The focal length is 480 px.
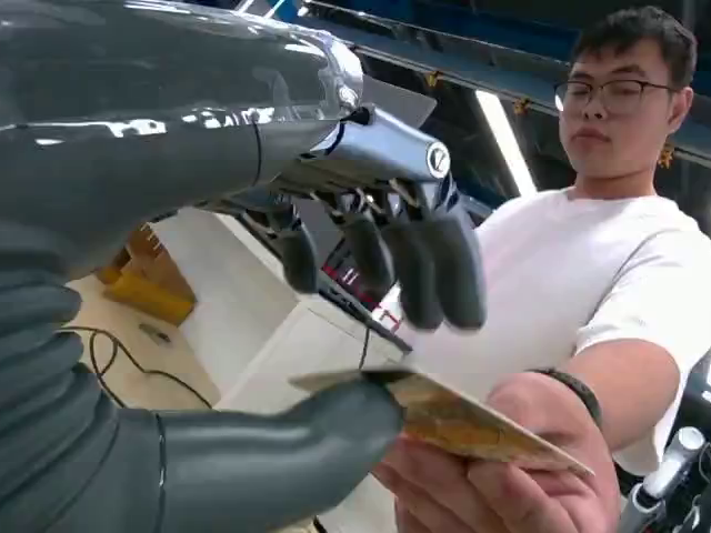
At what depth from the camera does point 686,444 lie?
1.558 m

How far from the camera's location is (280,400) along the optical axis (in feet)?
1.914

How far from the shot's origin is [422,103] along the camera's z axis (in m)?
0.532

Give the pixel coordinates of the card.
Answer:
[450, 420]

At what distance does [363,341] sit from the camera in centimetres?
63.0

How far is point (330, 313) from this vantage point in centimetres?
57.8

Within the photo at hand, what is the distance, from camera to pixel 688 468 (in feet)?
5.113

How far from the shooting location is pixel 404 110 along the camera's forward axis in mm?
540

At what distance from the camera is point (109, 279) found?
0.884 metres
